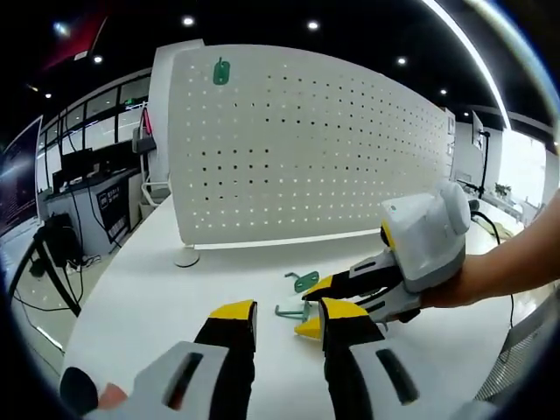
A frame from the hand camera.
Query: Of pixel 426,234 and pixel 418,87, which one is farther from the camera? Tell me briefly.
Result: Pixel 418,87 is more distant.
Query: Tell me the distance from the camera to the white pegboard at 306,149. Tell me briefly.
Result: The white pegboard at 306,149 sits about 30.3 centimetres away.
Query: does the camera sit more than 20 centimetres from pixel 308,149
Result: yes
Query: How far is pixel 271,336 from me, looking through this camera? Tell me briefly.
Result: Around 17.6 centimetres.
Query: Is distance camera to pixel 370,99 smaller than 10 centimetres?
Result: no
